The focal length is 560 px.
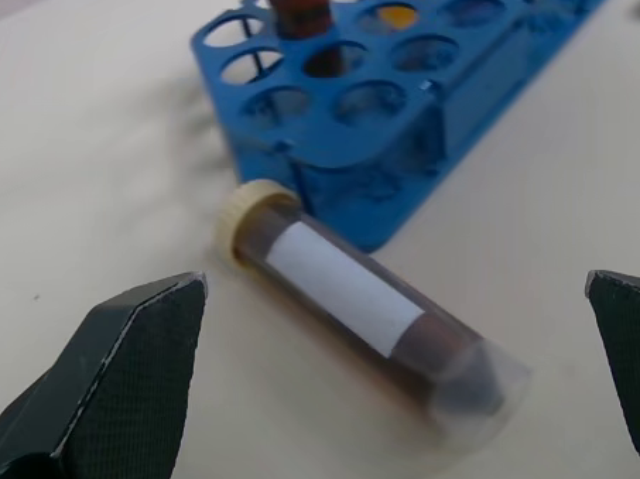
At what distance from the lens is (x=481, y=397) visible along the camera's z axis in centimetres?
14.9

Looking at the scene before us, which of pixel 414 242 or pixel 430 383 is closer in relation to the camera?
pixel 430 383

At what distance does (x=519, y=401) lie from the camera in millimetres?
158

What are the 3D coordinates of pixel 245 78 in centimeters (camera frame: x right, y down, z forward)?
(-3.6, -7.8, 27.0)

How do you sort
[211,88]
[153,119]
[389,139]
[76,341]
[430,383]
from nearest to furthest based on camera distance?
[76,341] → [430,383] → [389,139] → [211,88] → [153,119]

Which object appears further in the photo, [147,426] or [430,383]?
[430,383]

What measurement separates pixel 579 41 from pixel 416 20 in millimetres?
101

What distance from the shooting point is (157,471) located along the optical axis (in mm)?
79

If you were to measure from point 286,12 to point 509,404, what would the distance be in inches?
7.08

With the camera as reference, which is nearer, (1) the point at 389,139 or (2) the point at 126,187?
(1) the point at 389,139

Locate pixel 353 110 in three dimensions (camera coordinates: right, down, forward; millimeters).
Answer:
(13, -49, 211)

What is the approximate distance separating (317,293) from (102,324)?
104 millimetres

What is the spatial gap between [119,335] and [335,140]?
0.13 metres

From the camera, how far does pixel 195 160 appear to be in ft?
0.91

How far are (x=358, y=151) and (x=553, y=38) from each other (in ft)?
0.51

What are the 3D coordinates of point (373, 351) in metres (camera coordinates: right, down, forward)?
(0.016, 0.032, 0.160)

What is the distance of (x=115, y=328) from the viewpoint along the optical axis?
73mm

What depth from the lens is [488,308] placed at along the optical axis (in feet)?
0.61

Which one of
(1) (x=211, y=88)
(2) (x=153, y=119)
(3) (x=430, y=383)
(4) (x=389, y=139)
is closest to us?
(3) (x=430, y=383)

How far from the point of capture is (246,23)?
0.28m

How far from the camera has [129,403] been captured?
0.233ft

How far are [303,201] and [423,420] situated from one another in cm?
9.1

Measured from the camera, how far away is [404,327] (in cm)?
15.6
